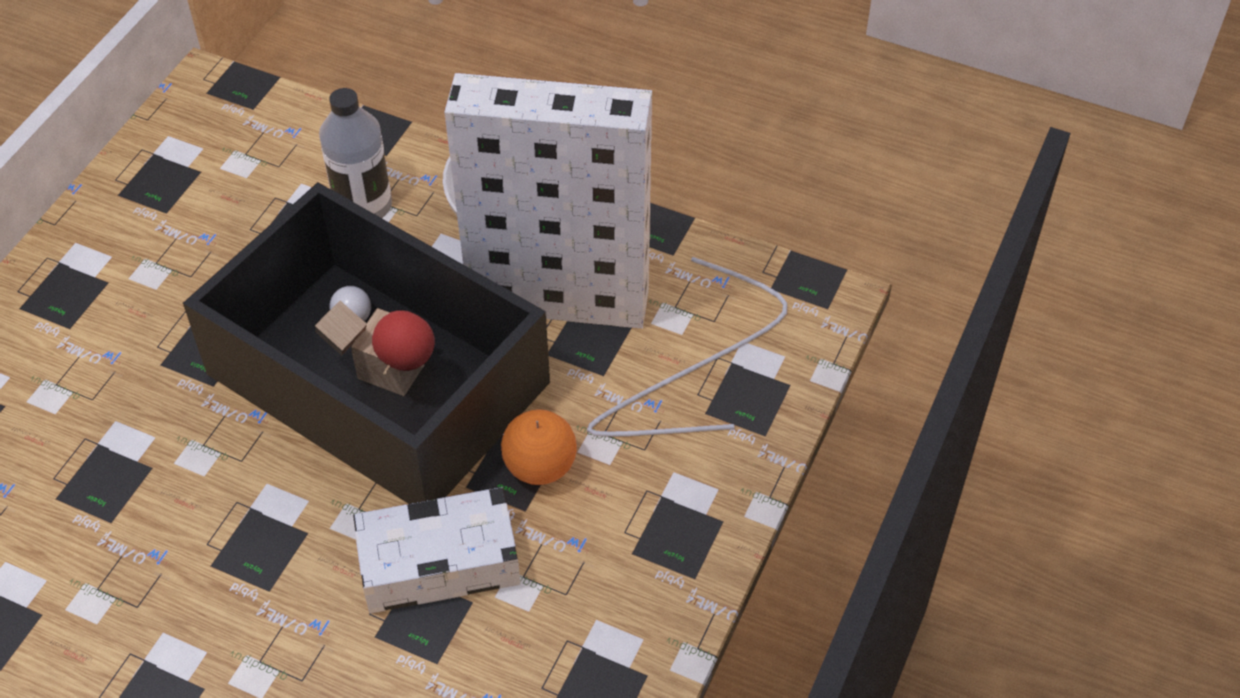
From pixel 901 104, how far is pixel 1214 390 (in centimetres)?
74.5

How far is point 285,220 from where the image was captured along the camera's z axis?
5.600ft

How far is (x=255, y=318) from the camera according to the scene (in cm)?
174.3

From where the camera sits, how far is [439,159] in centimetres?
192.3

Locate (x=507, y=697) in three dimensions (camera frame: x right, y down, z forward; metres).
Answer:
(-0.103, 0.319, 1.515)

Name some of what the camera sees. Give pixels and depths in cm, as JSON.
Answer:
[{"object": "box", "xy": [436, 550], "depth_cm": 155.1}]

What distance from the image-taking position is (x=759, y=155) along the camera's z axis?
283.2 cm

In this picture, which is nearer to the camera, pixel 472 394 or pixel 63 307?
pixel 472 394

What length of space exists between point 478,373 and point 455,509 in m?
0.132

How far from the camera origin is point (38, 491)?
1650 millimetres

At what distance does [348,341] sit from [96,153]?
1.592ft

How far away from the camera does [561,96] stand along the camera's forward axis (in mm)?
1560

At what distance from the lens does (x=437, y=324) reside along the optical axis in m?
1.770

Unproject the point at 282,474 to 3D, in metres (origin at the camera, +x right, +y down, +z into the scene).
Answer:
(-0.339, 0.126, 1.662)

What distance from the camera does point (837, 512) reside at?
94.55 inches

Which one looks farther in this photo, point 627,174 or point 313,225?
point 313,225

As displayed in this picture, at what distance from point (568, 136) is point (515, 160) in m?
0.065
